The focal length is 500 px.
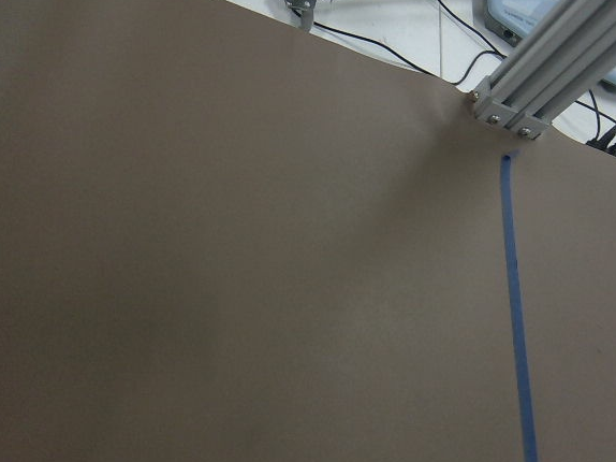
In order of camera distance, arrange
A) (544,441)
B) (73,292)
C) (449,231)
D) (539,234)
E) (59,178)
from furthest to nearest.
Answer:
(539,234)
(449,231)
(544,441)
(59,178)
(73,292)

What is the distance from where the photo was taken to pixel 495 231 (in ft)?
1.26

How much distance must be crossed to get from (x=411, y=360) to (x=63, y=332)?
195 millimetres

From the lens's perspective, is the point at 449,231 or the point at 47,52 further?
the point at 449,231

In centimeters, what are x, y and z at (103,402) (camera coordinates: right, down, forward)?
(-9.7, 8.1, 24.0)

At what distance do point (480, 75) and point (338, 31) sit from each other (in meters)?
0.21

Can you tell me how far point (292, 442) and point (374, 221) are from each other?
154 mm

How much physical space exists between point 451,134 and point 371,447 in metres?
0.26

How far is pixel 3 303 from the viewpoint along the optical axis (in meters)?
0.24

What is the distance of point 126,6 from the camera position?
35.7 centimetres

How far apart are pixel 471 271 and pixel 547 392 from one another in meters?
0.09

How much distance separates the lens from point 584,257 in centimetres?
40.7

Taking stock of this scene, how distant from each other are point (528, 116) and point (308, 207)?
22.4cm

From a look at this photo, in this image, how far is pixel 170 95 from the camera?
0.34 meters

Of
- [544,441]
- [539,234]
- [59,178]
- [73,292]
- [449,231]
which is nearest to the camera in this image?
[73,292]

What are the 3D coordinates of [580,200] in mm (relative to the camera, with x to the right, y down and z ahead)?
(243, -27, 439)

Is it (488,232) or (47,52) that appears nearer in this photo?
(47,52)

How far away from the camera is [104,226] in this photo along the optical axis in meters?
0.28

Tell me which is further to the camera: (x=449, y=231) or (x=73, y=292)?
(x=449, y=231)

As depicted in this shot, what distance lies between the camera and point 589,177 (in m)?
0.46

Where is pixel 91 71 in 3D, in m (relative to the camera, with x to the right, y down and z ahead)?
(-0.138, -0.102, 0.322)

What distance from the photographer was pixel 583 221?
0.43m

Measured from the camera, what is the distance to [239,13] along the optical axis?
1.295ft
